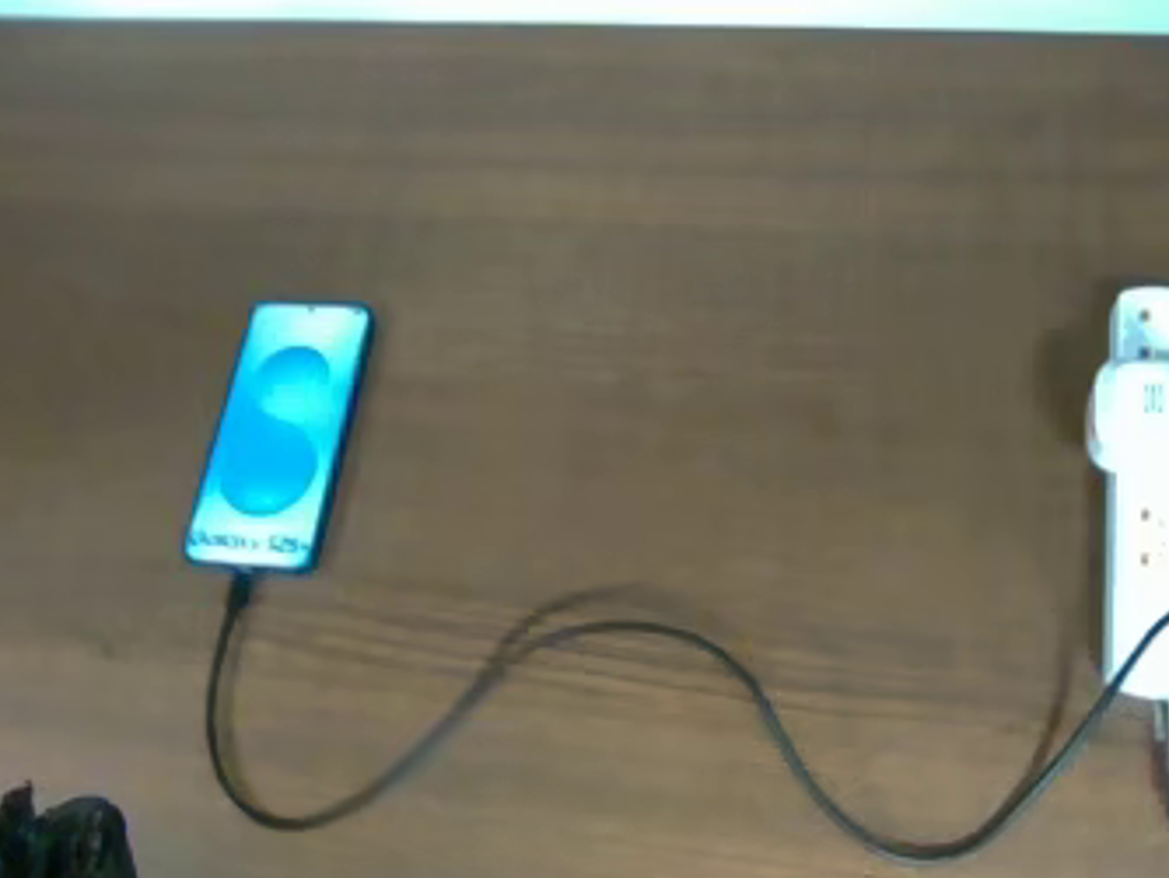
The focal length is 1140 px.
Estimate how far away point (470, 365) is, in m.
0.64
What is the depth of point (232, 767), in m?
0.56
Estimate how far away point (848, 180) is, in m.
0.67
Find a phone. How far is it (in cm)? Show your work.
Pixel: (295, 383)
Opposite edges: (248, 567), (311, 305)
Size in the image = √((311 − 248)² + (567 − 305)²) = 269 px
Real size ≈ 15.6 cm
Distance = focal length × real size ÷ size in the image = 1140 × 15.6 ÷ 269 = 66.1 cm
